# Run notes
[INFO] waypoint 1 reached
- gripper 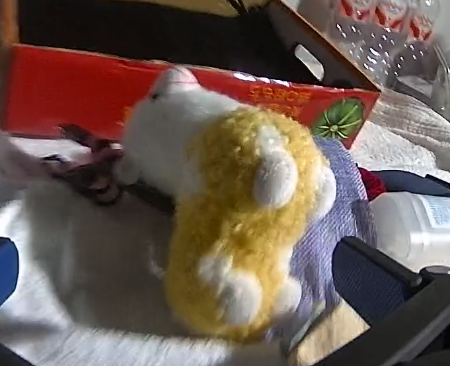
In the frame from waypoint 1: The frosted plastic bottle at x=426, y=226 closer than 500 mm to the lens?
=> yes
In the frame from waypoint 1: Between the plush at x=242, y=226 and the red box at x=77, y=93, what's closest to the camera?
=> plush
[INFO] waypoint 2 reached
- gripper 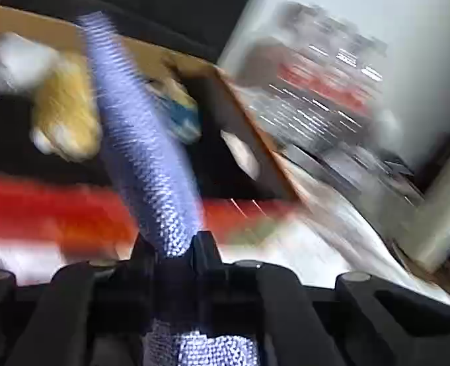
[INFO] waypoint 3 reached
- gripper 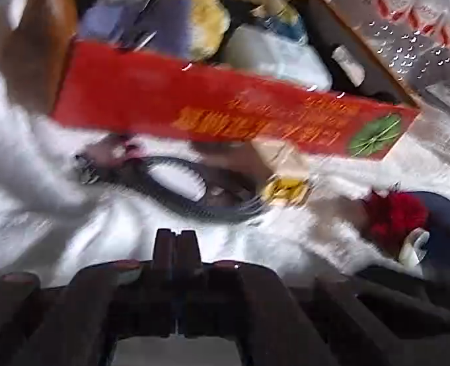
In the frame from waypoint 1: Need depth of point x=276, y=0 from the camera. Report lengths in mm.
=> 571
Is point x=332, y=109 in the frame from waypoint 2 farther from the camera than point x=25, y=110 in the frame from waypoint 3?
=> yes
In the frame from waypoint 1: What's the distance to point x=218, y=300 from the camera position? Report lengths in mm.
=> 201
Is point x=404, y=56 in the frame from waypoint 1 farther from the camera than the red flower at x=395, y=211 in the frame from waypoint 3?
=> yes
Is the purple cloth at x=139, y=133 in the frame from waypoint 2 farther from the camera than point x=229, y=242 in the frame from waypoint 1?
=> no
